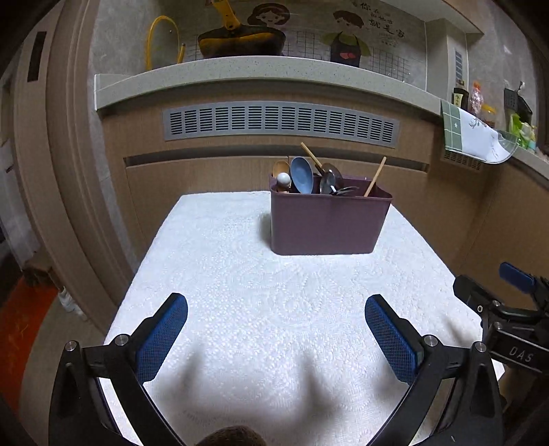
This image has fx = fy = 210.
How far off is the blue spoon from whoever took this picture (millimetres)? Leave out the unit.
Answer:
323
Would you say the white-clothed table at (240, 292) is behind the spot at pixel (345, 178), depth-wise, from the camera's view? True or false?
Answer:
false
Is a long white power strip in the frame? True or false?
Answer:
false
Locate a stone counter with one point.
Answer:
(240, 73)
